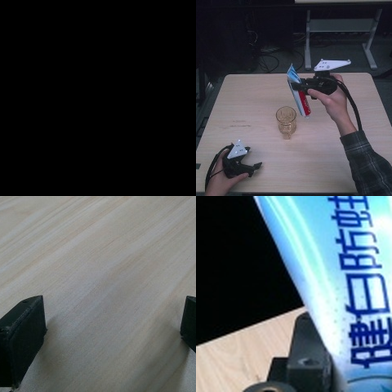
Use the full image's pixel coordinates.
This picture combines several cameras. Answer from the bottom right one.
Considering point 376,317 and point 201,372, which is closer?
point 376,317

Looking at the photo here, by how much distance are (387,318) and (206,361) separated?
0.449 m

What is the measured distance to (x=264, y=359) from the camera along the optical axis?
0.486m

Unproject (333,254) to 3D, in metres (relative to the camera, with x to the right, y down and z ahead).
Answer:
(0.010, -0.009, 0.085)

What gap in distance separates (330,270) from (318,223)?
12mm

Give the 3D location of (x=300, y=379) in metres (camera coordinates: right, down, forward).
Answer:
(0.002, 0.018, 0.075)

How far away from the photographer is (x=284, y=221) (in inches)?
3.45

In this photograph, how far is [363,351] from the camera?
81 mm

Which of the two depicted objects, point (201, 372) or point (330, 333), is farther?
point (201, 372)

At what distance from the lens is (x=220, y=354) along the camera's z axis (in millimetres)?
509

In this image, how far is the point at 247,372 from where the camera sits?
46.8cm

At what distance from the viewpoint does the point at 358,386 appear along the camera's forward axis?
0.081m

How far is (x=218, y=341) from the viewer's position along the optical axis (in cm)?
53.4

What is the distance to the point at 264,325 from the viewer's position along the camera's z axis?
1.809 feet
